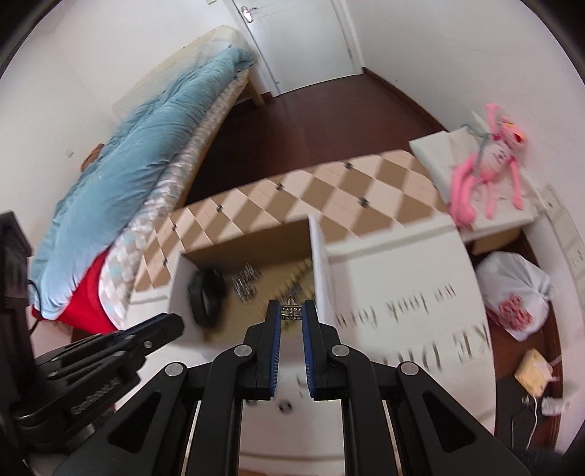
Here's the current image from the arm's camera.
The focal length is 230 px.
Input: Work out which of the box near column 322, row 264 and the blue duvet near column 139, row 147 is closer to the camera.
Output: The box.
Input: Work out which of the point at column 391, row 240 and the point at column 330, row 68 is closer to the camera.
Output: The point at column 391, row 240.
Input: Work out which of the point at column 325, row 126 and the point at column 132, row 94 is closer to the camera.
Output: The point at column 325, row 126.
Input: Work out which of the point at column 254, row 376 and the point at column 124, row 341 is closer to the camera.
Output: The point at column 254, row 376.
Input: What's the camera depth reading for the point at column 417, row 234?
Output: 9.8 inches.
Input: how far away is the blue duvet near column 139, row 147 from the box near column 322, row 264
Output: 25.2 inches.
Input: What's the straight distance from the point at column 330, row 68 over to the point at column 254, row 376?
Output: 96.4 inches.
